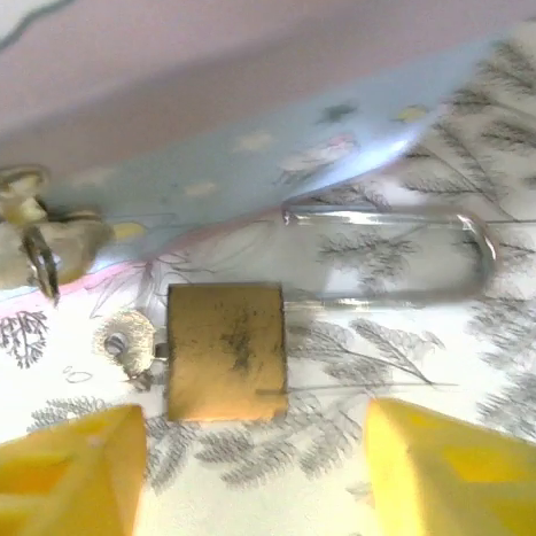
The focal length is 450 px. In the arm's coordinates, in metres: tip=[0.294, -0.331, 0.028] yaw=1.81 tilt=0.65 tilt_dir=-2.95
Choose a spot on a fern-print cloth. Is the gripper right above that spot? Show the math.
Fern-print cloth: at (511, 360)
Where the gripper would land: (254, 423)
Error right in the picture: about 0.062 m
Error up in the picture: about 0.013 m
Picture right, in the arm's axes = (cos(yaw), sin(yaw)) = (cos(1.81), sin(1.81)) = (-0.237, 0.972)
Picture up, in the arm's axes = (-sin(yaw), cos(yaw)) = (-0.972, -0.237)
Move = error right * picture right + error up * picture up = 0.062 * (-0.237, 0.972) + 0.013 * (-0.972, -0.237) = (-0.027, 0.057) m
Goal = tip + move = (0.294, -0.331) + (-0.027, 0.057) = (0.267, -0.274) m
Distance to move = sqrt((-0.027)^2 + 0.057^2) = 0.063 m
Lined up (within 0.02 m)? 0.063 >= 0.02, so no
